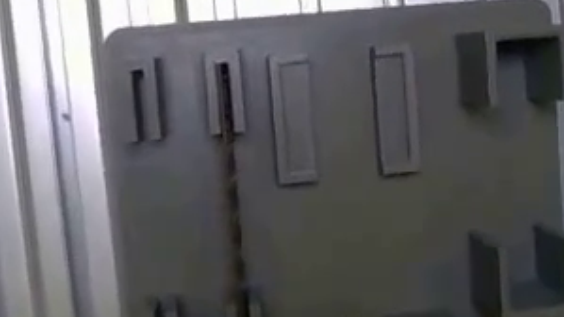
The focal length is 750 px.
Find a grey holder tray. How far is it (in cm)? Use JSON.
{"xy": [395, 131], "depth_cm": 33.8}
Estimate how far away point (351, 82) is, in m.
0.340
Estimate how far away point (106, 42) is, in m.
0.330
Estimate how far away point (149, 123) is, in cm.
32.5
